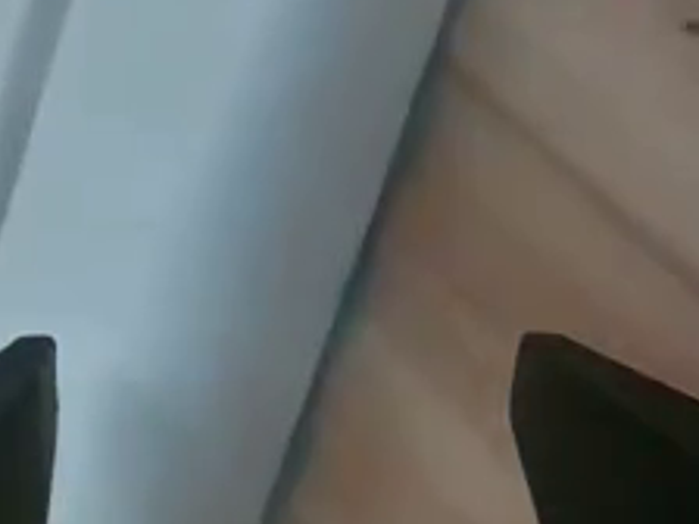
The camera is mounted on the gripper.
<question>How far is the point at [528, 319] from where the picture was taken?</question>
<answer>14.3 centimeters.</answer>
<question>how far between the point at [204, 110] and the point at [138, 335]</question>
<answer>roughly 3.0 centimeters</answer>
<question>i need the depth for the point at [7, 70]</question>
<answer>Looks like 13.9 centimeters.</answer>
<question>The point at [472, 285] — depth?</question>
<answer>It's 14.6 centimeters away.</answer>
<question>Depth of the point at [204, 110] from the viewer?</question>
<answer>Around 12.3 centimeters.</answer>
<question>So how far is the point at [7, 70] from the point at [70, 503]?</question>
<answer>Straight line: 6.1 centimeters.</answer>
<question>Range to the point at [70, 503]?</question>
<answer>Roughly 13.2 centimeters.</answer>
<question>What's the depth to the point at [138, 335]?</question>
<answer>It's 12.8 centimeters away.</answer>
